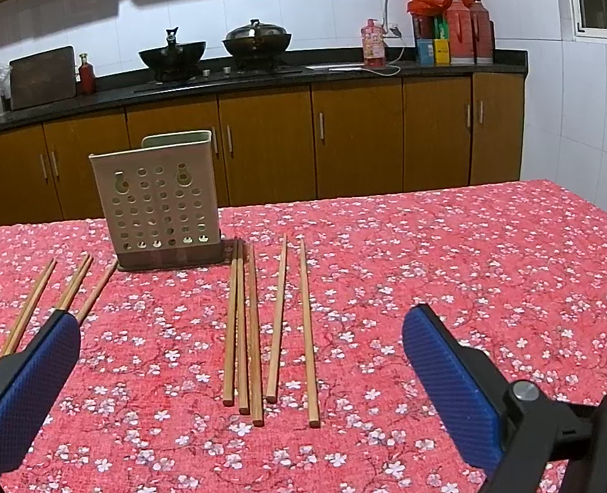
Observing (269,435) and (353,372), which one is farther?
(353,372)

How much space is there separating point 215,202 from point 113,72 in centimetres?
182.9

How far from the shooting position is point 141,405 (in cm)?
25.2

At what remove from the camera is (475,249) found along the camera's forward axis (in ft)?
1.457

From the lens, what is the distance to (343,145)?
1614 mm

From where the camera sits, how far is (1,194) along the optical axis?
1.361 meters

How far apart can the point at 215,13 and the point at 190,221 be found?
5.902 feet

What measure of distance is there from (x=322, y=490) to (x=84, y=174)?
1597mm

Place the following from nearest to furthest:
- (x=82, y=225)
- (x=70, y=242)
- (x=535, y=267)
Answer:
1. (x=535, y=267)
2. (x=70, y=242)
3. (x=82, y=225)

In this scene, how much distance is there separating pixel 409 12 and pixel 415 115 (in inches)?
31.26

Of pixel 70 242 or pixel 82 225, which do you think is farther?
pixel 82 225

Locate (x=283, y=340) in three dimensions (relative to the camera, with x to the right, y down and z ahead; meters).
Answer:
(-0.015, 0.080, 0.324)

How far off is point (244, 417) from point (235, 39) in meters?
1.676

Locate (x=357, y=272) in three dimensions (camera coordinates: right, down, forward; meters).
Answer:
(0.059, 0.028, 0.416)

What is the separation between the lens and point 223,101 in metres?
1.428

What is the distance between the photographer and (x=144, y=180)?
0.382 meters

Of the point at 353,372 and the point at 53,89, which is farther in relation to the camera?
the point at 53,89

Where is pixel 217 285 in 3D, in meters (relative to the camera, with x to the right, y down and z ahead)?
(-0.090, 0.042, 0.402)

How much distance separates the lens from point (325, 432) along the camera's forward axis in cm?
24.0

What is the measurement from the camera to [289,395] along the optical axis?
268mm

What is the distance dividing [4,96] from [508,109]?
2740mm

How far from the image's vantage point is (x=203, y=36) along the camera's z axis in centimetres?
177.3

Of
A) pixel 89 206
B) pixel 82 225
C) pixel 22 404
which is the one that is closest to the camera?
pixel 22 404
